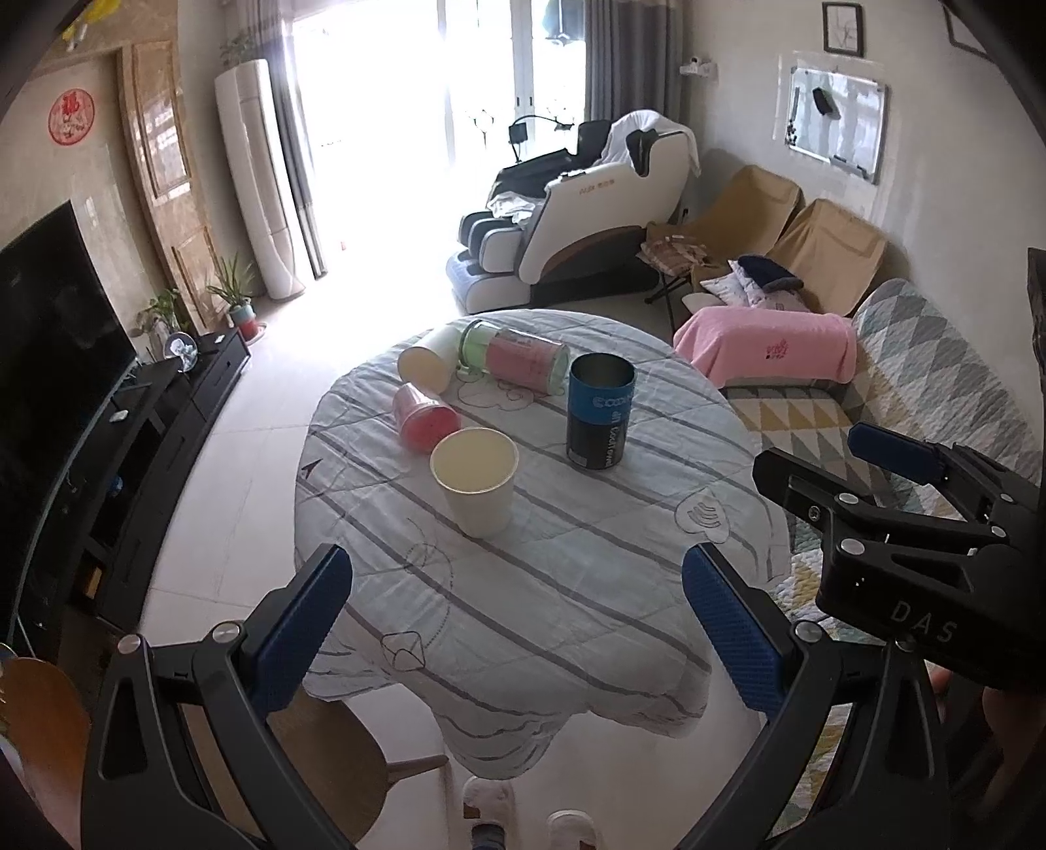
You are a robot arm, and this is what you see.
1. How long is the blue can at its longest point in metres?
That's around 0.119 m.
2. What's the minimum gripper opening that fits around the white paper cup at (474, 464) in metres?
Around 0.067 m, I'd say.
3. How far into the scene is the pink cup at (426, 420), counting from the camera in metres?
Roughly 0.417 m.
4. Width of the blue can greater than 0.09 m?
no
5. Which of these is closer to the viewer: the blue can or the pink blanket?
The blue can is the nearer one.
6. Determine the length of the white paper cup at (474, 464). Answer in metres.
It's about 0.098 m long.
